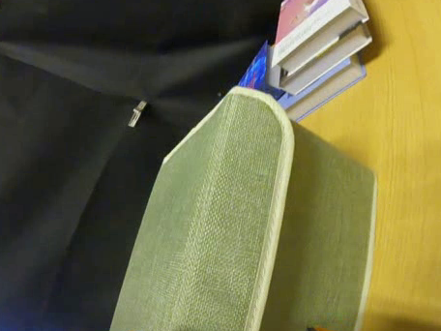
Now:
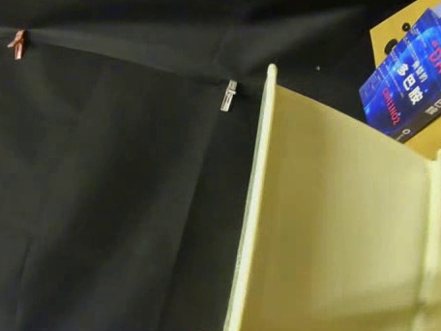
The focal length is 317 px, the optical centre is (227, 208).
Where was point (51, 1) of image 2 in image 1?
[12, 22]
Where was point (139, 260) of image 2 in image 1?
[40, 239]
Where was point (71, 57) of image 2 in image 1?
[23, 68]
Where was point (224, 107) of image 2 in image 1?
[132, 123]
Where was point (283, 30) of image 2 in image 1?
[187, 60]
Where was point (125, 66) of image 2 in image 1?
[61, 80]
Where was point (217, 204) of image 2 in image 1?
[109, 201]
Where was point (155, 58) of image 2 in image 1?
[85, 76]
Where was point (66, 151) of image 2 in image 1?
[2, 145]
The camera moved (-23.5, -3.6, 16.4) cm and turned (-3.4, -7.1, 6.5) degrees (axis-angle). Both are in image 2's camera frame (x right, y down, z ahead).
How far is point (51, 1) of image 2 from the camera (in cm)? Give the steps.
Match in image 1: (12, 22)
Lens distortion: too large to triangulate
Depth ≈ 58.6 cm
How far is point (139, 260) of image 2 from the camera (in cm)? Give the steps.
Match in image 1: (40, 239)
Lens distortion: too large to triangulate
Depth ≈ 77.3 cm
